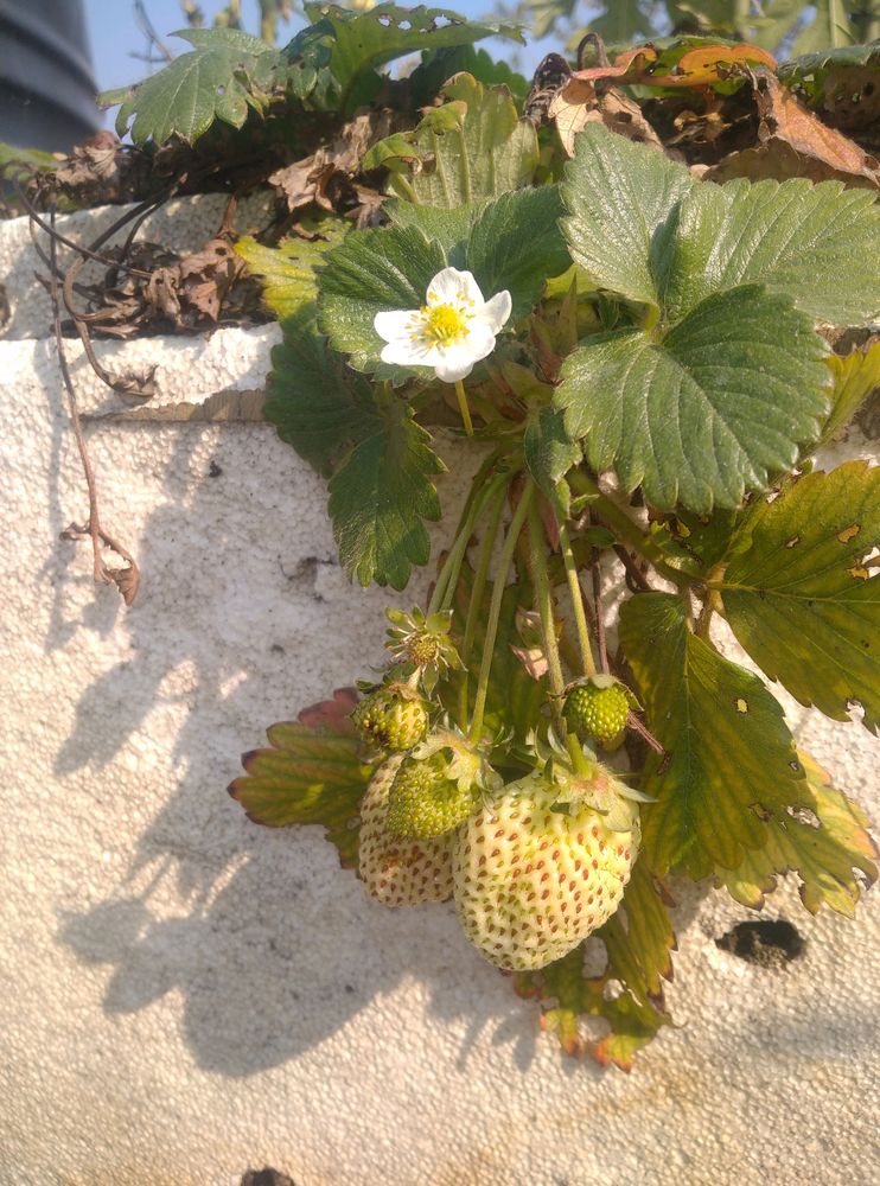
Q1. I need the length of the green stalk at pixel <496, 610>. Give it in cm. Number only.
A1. 5.3

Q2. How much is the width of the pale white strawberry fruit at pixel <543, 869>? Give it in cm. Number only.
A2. 4.1

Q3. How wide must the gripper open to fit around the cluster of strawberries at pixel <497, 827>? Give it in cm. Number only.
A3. 6.0

